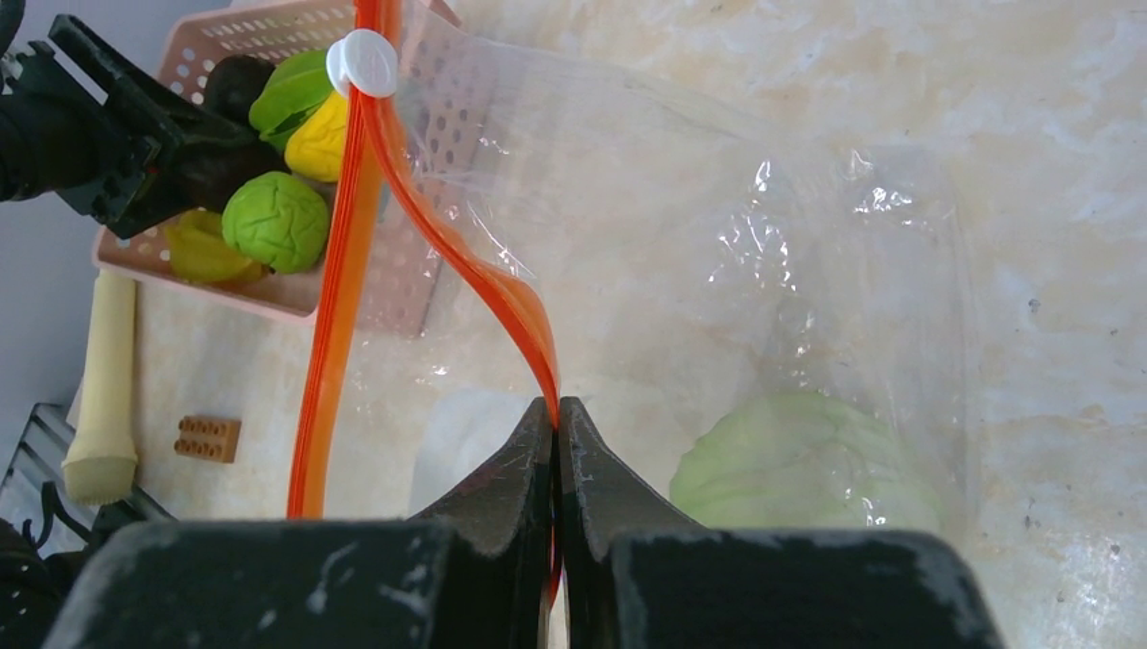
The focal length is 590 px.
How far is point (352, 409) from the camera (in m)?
0.394
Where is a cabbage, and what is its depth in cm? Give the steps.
Pixel: (798, 463)
Edge pixels: (681, 457), (915, 463)
Size in the image = √((915 − 681)² + (463 − 457)²) = 234 px
True size ≈ 9.9 cm
Distance from the camera = focal length × true size / size in the image = 590 × 9.9 / 234 = 25.0 cm
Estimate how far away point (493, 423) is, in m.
0.339
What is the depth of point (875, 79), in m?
0.278
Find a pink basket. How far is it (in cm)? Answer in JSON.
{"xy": [268, 33], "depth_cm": 42.8}
